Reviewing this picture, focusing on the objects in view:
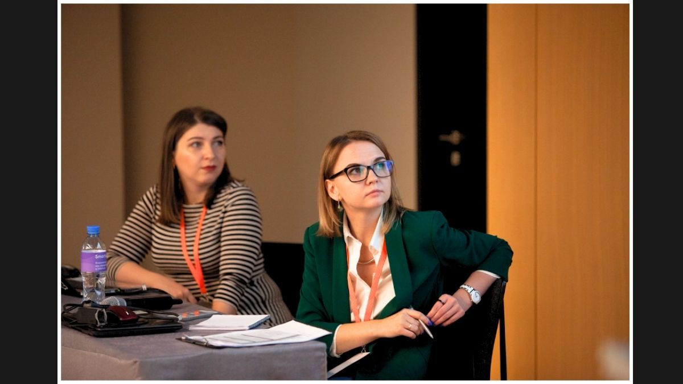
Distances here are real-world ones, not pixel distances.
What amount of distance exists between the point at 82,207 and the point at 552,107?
194 inches

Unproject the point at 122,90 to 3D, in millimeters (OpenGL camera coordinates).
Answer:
(-1614, 745, -11312)

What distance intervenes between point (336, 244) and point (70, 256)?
20.5 ft

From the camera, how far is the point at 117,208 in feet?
37.2

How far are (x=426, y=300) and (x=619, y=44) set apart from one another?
221 cm

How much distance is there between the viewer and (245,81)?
39.2ft

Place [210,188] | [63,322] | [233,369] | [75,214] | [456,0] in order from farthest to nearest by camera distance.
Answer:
1. [75,214]
2. [210,188]
3. [456,0]
4. [63,322]
5. [233,369]

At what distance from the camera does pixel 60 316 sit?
4539 mm

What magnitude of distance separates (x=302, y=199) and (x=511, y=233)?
466 centimetres

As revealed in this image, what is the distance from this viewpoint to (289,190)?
39.8 feet

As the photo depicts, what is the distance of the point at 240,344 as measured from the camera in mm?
3805

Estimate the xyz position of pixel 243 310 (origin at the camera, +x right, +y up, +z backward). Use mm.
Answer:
(-413, -498, -6469)

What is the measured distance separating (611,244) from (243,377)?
11.2 feet

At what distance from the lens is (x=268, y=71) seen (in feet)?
39.2

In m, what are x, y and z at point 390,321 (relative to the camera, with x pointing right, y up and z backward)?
(0.15, -0.39, -4.64)

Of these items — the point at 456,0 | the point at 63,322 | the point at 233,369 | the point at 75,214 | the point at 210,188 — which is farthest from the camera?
the point at 75,214

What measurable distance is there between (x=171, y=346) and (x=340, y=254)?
135cm

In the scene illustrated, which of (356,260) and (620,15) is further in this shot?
(620,15)

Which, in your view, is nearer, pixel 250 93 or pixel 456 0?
pixel 456 0

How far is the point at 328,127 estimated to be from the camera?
465 inches

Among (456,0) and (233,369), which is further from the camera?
(456,0)

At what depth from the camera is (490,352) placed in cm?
469

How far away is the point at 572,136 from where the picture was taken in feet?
23.3
